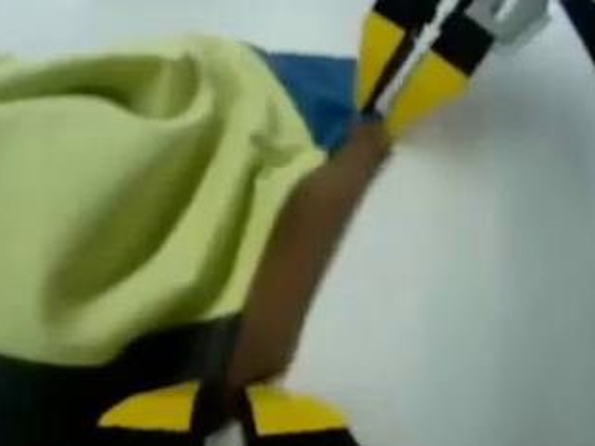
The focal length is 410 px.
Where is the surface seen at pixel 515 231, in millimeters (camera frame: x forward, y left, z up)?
(161, -97, -4)

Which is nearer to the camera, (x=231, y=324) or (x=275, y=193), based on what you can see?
(x=231, y=324)

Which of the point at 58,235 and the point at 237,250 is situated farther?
the point at 237,250

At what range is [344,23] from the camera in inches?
9.74

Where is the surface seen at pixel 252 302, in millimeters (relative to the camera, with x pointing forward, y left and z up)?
(139, 15, -28)

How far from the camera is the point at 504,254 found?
15.5cm

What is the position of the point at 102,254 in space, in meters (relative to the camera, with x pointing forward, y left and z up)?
(0.112, 0.058, -0.010)

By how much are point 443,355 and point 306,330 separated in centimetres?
5.0

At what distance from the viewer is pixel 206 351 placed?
131 millimetres

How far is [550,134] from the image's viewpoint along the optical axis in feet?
0.647

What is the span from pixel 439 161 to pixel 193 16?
7.65 inches

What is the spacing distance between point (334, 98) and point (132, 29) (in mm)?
162

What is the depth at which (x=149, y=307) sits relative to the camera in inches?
4.58

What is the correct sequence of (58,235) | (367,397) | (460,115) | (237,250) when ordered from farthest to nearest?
(460,115)
(237,250)
(367,397)
(58,235)

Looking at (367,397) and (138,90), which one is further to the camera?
(138,90)

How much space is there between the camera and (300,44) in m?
0.231

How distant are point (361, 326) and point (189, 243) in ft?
0.218

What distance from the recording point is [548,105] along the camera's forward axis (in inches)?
8.30

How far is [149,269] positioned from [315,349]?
0.202 feet

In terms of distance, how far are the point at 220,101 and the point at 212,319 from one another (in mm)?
94

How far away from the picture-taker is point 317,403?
0.323 feet

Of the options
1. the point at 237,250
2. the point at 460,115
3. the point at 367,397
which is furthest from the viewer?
the point at 460,115

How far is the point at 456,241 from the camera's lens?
15.8cm
